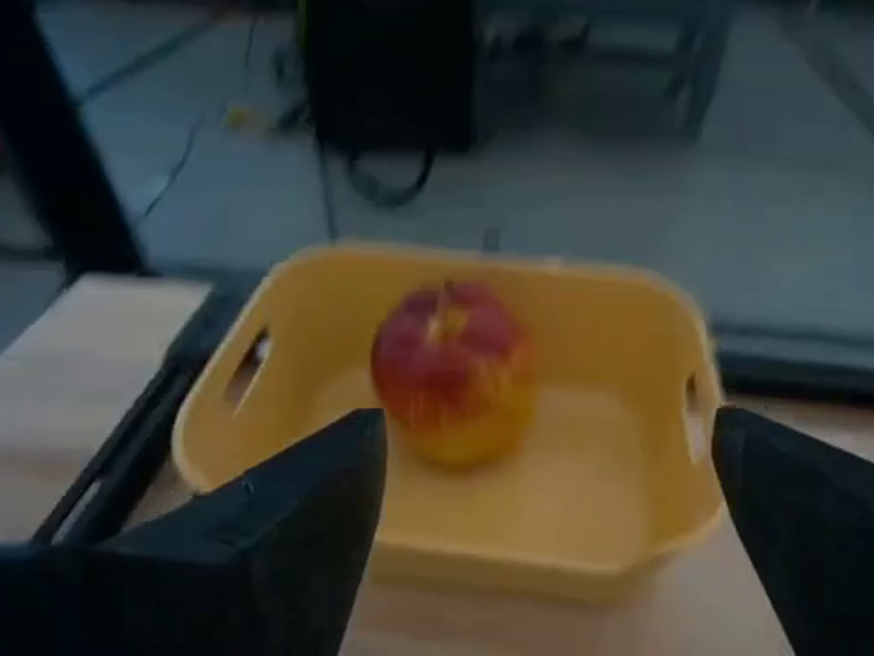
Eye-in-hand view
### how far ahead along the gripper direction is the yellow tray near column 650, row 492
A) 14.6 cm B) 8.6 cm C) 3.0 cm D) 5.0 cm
A)

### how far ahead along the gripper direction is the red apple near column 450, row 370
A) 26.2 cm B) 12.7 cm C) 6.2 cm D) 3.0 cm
B)

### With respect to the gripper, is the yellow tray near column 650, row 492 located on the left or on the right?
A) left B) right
B)

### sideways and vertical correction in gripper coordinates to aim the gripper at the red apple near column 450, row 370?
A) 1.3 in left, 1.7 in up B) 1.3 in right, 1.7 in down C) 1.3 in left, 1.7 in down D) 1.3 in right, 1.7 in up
C)

